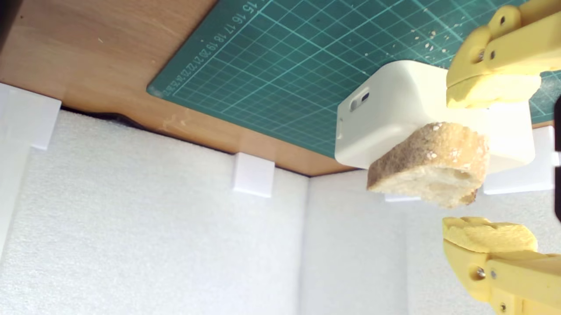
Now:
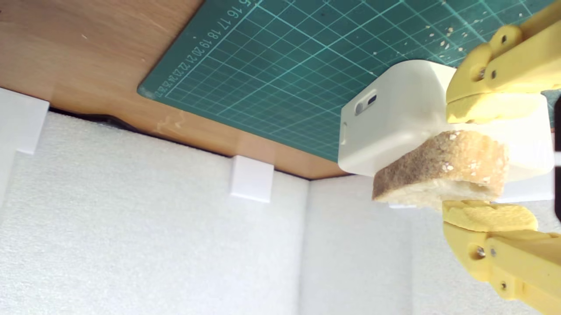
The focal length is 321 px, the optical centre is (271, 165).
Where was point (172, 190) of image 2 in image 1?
[177, 184]
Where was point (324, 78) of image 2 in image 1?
[320, 78]
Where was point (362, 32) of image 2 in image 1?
[354, 35]
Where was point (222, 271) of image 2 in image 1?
[225, 262]
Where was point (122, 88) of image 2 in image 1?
[132, 87]
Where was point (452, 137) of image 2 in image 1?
[435, 128]
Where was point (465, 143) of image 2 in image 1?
[446, 133]
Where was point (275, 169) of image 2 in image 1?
[276, 165]
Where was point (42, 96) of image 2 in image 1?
[55, 95]
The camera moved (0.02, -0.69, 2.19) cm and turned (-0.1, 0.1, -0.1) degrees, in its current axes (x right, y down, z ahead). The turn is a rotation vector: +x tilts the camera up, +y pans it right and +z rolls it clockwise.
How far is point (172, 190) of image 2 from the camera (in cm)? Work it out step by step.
In image 1: (177, 184)
Lens distortion: small
Corrected for the turn = (177, 184) rotated by (0.1, -0.1, 0.1) degrees = (176, 183)
Shift in y = 183 - 190 = -7 px, too small to triangulate
Depth by eye: about 45.5 cm
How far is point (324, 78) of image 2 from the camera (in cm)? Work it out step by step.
In image 1: (320, 78)
Lens distortion: small
Corrected for the turn = (320, 78) rotated by (0.1, -0.1, 0.1) degrees = (320, 78)
Shift in x = 320 - 324 = -4 px, too small to triangulate
Depth by eye: about 26.3 cm
